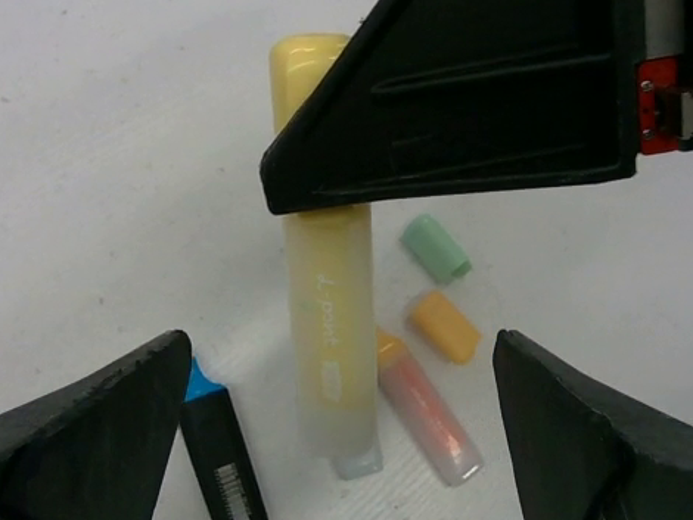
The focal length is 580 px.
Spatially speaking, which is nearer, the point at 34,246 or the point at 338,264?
the point at 338,264

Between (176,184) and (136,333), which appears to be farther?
(176,184)

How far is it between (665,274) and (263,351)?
279mm

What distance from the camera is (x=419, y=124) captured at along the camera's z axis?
12.3 centimetres

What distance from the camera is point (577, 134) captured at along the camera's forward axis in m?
0.116

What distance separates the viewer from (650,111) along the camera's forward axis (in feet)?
0.362

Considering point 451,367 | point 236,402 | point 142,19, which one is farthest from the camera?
point 142,19

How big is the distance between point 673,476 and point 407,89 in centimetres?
8.6

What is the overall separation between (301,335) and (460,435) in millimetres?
182

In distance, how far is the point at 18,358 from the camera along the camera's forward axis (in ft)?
0.962

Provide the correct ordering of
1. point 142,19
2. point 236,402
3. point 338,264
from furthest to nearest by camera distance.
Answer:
point 142,19 > point 236,402 > point 338,264

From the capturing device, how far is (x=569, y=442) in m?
0.096

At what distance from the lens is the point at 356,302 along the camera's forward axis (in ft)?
0.504

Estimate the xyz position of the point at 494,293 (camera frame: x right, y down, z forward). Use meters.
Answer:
(0.093, 0.021, 0.356)

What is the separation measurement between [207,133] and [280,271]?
3.95 inches

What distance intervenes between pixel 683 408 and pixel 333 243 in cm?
31.6

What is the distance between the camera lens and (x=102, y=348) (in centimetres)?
30.2

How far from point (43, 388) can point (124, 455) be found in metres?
0.209

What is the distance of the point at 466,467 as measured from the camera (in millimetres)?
305

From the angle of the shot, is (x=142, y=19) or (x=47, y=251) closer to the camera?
(x=47, y=251)

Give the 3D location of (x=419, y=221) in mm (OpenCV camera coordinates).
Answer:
(44, -23, 344)

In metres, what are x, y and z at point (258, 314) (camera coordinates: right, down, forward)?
(-0.048, 0.030, 0.323)

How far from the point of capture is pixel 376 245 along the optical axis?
35.2cm
